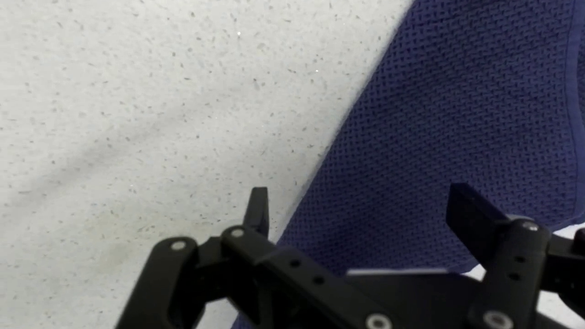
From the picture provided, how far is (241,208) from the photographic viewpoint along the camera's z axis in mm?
250

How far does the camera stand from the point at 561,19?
0.694 ft

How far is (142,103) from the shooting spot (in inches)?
8.48

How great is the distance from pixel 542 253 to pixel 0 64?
0.28 m

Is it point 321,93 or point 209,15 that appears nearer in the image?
point 209,15

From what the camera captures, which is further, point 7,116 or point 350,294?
point 7,116

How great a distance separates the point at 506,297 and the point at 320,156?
0.17 metres

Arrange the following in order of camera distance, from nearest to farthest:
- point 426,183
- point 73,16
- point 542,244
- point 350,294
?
point 350,294 < point 542,244 < point 73,16 < point 426,183

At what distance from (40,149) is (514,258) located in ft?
0.87

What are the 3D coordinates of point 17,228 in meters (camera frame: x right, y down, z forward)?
(-0.202, 0.049, 0.242)

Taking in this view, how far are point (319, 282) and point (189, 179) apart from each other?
175 mm

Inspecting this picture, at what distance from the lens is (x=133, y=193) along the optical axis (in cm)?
23.9

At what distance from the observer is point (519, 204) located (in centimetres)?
24.0

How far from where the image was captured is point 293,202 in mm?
252

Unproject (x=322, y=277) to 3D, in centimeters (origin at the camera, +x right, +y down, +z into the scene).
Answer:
(0.7, 3.0, 8.5)

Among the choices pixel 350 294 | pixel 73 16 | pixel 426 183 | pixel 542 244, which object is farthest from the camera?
pixel 426 183

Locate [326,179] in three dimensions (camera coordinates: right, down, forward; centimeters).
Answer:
(2.1, 1.3, 23.2)

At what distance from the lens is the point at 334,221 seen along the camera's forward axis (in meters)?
0.24

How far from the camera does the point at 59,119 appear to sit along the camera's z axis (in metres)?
0.21

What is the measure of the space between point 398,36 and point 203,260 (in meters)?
0.17

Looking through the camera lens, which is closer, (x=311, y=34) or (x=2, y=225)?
(x=311, y=34)

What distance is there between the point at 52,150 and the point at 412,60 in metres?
0.24

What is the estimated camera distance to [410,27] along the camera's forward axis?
200 mm
